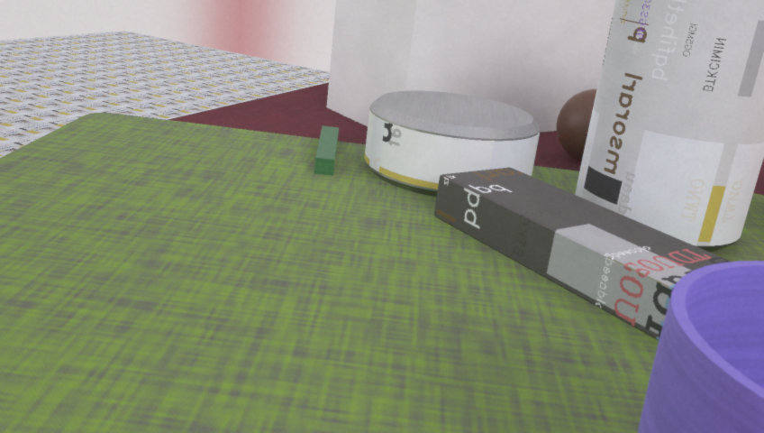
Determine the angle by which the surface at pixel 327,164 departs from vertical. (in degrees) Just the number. 0
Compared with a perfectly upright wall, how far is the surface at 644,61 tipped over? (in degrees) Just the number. 0
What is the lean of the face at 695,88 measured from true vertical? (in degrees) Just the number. 0
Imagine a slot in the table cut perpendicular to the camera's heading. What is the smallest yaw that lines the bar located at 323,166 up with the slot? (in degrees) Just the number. 89
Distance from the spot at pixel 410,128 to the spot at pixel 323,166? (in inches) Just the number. 2
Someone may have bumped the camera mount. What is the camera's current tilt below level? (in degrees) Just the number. 20
